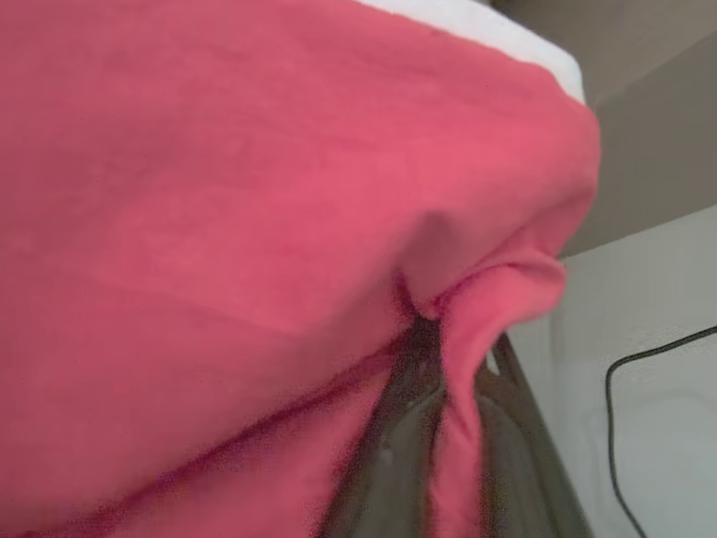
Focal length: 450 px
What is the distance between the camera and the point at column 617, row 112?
The depth is 0.320 m.

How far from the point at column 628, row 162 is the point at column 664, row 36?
roughly 0.113 m

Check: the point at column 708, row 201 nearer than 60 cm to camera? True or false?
true

